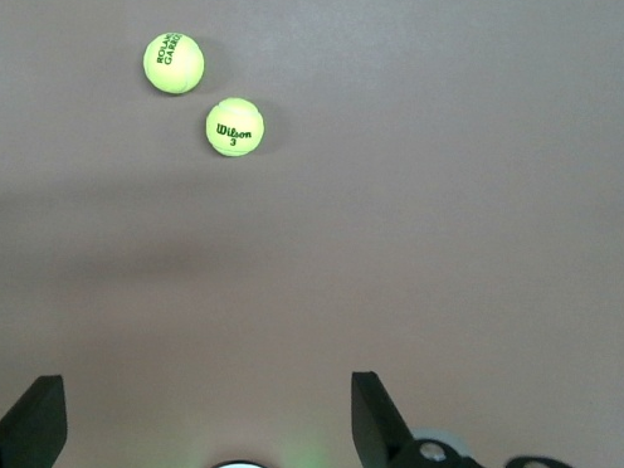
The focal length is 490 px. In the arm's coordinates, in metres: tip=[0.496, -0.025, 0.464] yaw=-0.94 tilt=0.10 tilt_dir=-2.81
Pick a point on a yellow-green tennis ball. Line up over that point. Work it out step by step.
Yellow-green tennis ball: at (175, 58)
Where the gripper would land: (239, 175)
Error right in the image ≈ -0.067 m
Error up in the image ≈ 0.138 m
Image right, in the arm's axes = (cos(yaw), sin(yaw)) = (cos(-0.94), sin(-0.94)) = (0.590, -0.808)
Image up, in the arm's axes = (-sin(yaw), cos(yaw)) = (0.808, 0.590)
Move = error right × image right + error up × image up = -0.067 × (0.590, -0.808) + 0.138 × (0.808, 0.590) = (0.072, 0.136) m
Goal = tip + move = (0.496, -0.025) + (0.072, 0.136) = (0.568, 0.111) m
Length of the move = √(0.072² + 0.136²) = 0.154 m
Lined up before moving (within 0.02 m)? 0.154 ≥ 0.02, so no
